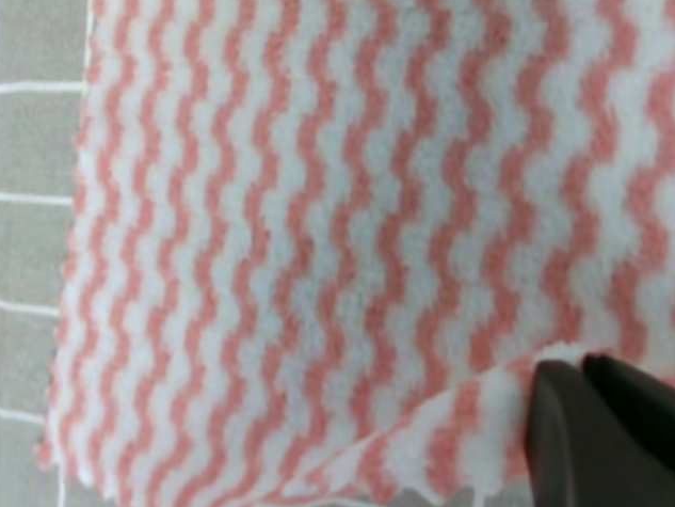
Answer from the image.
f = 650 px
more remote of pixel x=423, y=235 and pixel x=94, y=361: Pixel x=94, y=361
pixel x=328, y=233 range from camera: 18 cm
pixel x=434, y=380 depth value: 17 cm
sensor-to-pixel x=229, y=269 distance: 19 cm
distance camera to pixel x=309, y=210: 18 cm
